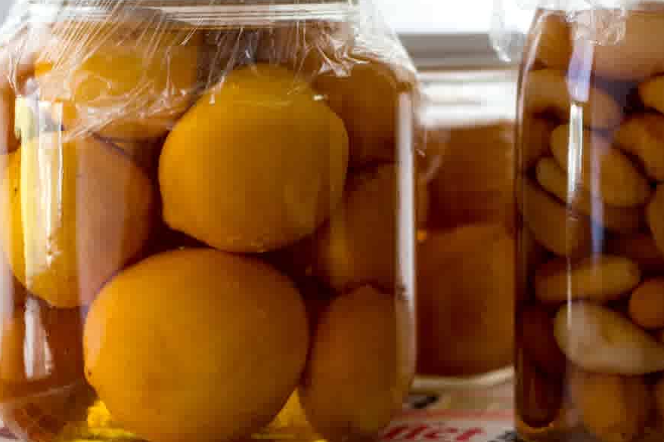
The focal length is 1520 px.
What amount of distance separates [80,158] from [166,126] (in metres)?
0.04

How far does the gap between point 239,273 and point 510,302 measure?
9.3 inches

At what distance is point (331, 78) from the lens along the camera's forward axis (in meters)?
0.61

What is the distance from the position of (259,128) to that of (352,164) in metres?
0.05

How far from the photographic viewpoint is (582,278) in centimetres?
60

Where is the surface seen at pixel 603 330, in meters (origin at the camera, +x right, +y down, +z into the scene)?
(0.11, 0.04, 0.59)

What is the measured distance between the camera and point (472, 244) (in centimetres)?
76

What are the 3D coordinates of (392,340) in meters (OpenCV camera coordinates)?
(0.03, 0.05, 0.64)

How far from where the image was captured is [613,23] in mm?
586

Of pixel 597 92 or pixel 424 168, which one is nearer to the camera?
pixel 597 92

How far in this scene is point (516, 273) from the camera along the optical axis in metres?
0.64

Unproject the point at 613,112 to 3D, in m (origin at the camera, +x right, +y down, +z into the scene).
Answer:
(0.11, -0.04, 0.58)

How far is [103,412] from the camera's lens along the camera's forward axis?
614 millimetres

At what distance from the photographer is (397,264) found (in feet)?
2.12

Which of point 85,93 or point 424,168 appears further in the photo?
point 424,168

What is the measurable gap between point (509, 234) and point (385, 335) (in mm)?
161

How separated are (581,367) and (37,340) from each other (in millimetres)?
220

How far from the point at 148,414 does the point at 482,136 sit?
10.5 inches

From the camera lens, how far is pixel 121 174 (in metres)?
0.59

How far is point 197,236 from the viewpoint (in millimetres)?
581

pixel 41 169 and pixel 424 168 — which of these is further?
pixel 424 168
